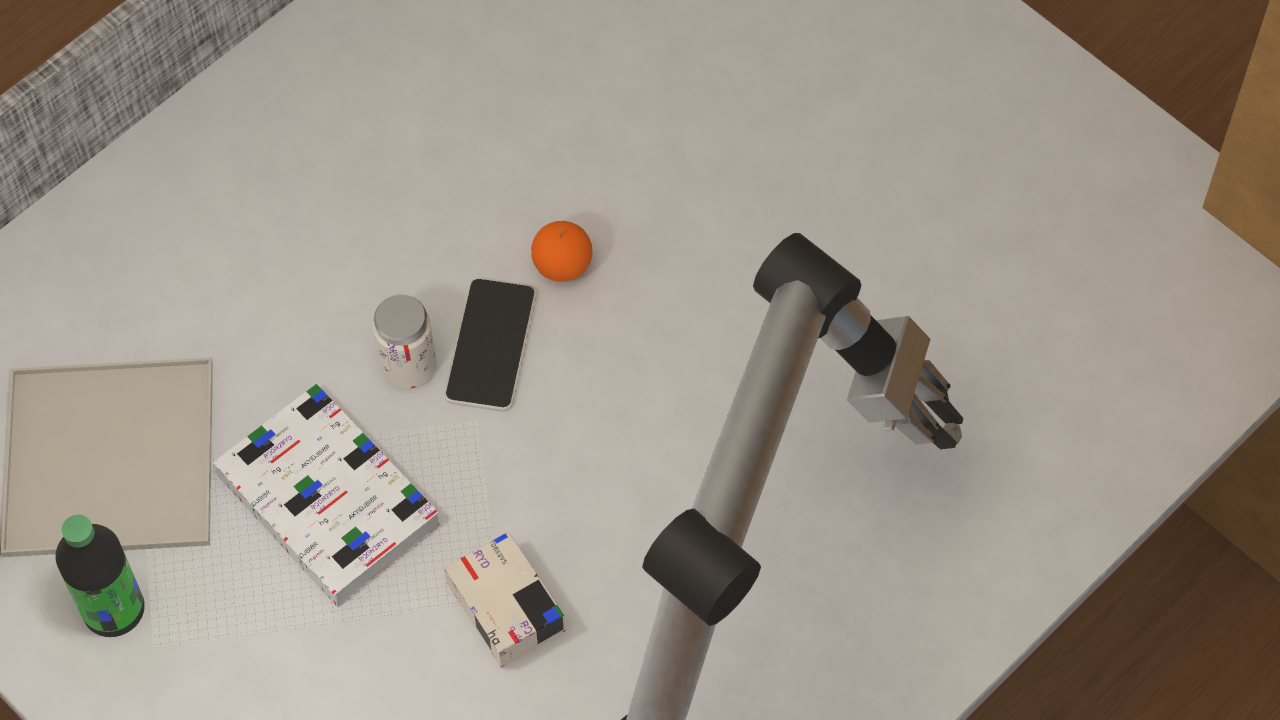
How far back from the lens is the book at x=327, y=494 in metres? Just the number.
2.9

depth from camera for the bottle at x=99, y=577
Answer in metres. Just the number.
2.8

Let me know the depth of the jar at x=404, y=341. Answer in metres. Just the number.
2.9

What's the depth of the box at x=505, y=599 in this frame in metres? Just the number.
2.9

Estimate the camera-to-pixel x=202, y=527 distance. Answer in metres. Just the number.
3.0

